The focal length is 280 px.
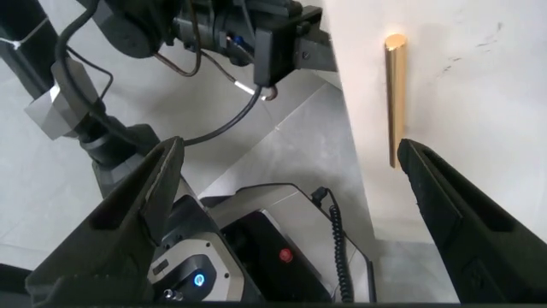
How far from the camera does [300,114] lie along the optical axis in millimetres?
1035

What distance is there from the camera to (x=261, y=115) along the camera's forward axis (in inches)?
39.64

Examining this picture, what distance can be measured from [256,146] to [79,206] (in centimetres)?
58.3

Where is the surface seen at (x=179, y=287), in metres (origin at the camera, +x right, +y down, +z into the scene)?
(-0.179, 0.257, 0.533)

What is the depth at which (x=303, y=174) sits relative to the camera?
0.92 metres

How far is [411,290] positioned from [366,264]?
113 mm

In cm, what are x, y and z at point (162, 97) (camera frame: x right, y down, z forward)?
(-30.8, -15.6, 78.6)

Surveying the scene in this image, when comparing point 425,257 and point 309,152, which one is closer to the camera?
point 425,257

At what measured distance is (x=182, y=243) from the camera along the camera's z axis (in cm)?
55.9

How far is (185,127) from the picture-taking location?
0.89 metres

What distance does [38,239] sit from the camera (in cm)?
80.4

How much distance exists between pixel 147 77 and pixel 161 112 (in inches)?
4.58

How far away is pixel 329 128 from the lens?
3.153ft

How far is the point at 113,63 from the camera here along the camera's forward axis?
0.67 meters

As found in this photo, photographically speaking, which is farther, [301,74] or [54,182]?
[301,74]

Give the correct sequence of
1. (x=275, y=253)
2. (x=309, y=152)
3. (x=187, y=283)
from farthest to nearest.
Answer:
(x=309, y=152), (x=275, y=253), (x=187, y=283)

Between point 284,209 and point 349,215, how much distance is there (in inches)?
7.91
